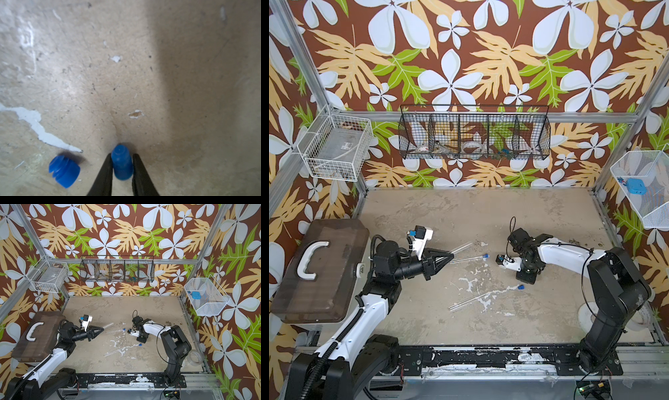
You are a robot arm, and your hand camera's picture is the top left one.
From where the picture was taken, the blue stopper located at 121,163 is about 8cm away.
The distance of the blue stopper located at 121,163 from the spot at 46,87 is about 7cm.
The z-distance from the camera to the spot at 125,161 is 8cm.
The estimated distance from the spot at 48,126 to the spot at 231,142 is 16cm.
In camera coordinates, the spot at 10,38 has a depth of 5cm.
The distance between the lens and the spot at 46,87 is 6cm.
